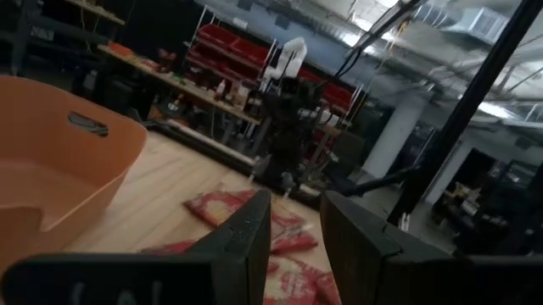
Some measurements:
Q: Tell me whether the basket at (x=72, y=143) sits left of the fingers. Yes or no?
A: yes
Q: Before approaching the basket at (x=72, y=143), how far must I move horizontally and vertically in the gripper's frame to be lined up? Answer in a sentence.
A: The alignment correction needed for the basket at (x=72, y=143) in the end effector's frame is 303 millimeters to the left and 64 millimeters down.
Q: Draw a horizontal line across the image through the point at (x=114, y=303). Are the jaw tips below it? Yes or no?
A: No.
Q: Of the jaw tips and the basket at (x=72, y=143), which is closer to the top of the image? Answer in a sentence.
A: The basket at (x=72, y=143) is nearer the top of the image than the jaw tips.
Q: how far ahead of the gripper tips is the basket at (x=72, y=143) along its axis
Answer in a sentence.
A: The approach-axis offset between the TCP and the basket at (x=72, y=143) is 279 millimeters.
